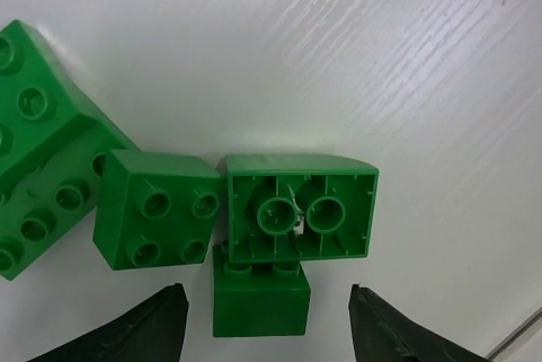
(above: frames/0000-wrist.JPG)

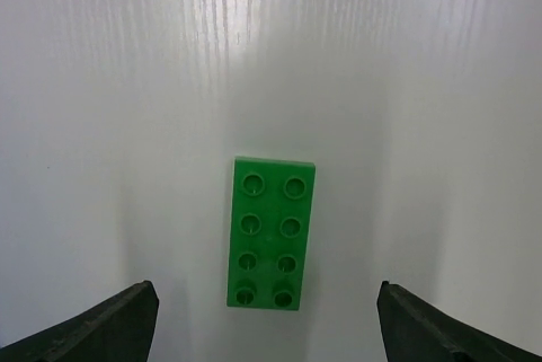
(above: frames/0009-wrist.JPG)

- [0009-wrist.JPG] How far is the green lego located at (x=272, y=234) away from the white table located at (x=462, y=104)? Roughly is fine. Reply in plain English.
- The estimated distance from the white table located at (x=462, y=104) to the green lego located at (x=272, y=234) is 4 inches.
